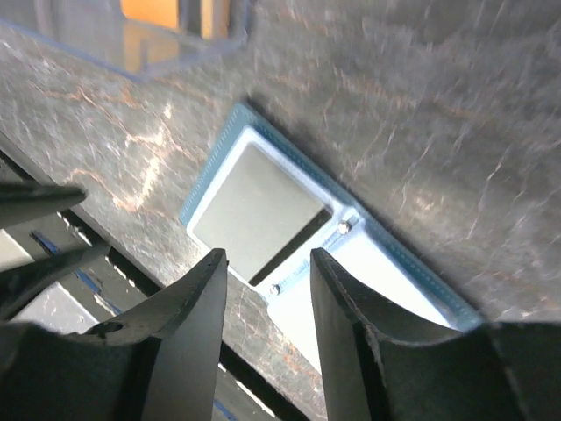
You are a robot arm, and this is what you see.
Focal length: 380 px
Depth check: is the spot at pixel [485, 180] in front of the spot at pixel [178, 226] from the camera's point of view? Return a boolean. True
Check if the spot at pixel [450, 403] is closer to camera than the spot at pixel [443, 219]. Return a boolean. True
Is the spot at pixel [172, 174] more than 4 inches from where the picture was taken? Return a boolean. True
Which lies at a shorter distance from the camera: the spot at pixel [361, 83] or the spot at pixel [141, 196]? The spot at pixel [361, 83].
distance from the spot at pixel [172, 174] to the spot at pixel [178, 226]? ~1.6 inches.
